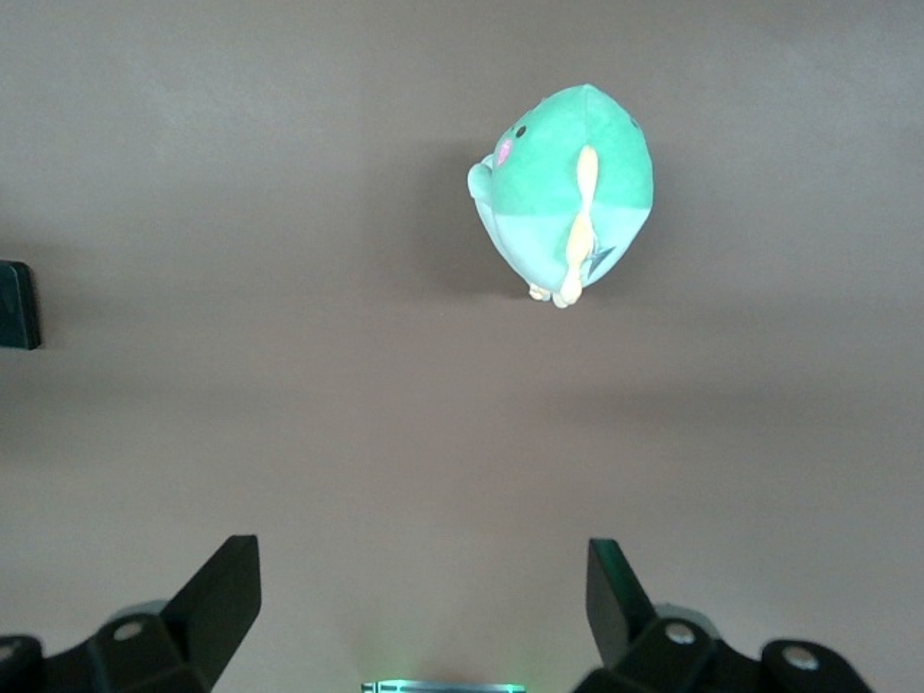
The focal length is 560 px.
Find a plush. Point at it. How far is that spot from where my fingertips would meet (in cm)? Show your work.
Where the fingertips would meet: at (428, 552), depth ~ 16.4 cm
Plush: at (563, 191), depth ~ 32.4 cm
Forward = object depth - fingertip depth = 32.4 - 16.4 = 16.0 cm
Right of the fingertips ~ 6.8 cm
Down from the fingertips ~ -15.1 cm
Straight-line distance = sqrt(forward**2 + right**2 + down**2) = sqrt(16.0**2 + 6.8**2 + (-15.1)**2) = 23.0 cm
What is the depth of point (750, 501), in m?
0.578
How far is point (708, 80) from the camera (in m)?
0.467
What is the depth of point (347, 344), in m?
0.541
